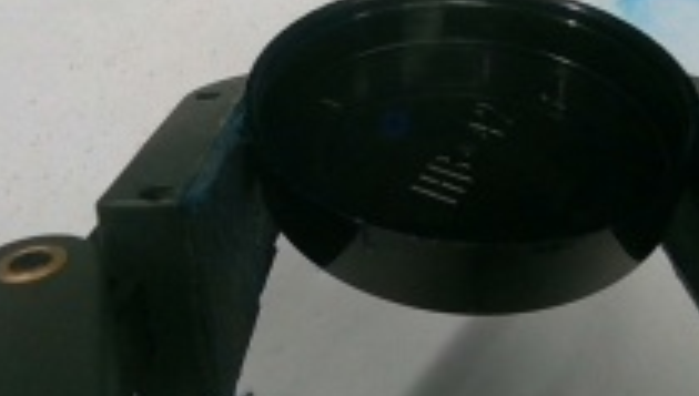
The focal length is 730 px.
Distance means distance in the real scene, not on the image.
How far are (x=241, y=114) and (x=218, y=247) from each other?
2.2 cm

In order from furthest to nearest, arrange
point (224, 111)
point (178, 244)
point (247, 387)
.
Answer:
point (247, 387) > point (224, 111) > point (178, 244)

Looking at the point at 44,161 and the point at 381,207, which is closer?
the point at 381,207

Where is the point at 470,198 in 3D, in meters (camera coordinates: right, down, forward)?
(0.017, 0.000, 0.102)

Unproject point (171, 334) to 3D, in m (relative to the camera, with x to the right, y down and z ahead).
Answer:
(-0.019, 0.015, 0.080)

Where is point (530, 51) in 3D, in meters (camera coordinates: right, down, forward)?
(0.029, -0.023, 0.111)

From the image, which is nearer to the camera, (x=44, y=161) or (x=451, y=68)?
(x=451, y=68)

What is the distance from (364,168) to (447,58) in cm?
2.3

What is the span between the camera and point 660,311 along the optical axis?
13.2 cm

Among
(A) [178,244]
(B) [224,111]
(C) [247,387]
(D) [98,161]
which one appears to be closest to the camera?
(A) [178,244]

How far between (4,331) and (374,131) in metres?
0.058

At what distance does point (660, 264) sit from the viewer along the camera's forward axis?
136 mm

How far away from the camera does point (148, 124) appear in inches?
6.93

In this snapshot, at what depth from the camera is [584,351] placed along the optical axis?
0.433ft

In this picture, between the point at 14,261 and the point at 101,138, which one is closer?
the point at 14,261

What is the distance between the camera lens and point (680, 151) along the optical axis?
90 millimetres

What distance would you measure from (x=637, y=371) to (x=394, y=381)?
0.045 metres

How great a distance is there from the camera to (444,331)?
0.139 metres

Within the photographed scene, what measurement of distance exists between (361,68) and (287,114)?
0.052 ft

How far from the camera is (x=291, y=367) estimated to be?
14.2cm

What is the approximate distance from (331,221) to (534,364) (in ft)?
0.216

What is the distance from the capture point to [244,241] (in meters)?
0.092

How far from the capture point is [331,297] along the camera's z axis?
5.79 inches
